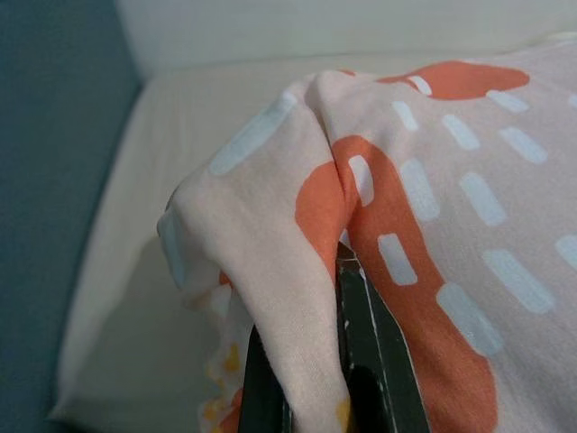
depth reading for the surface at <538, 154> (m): 0.12
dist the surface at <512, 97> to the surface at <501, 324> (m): 0.10
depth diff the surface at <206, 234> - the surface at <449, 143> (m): -0.03
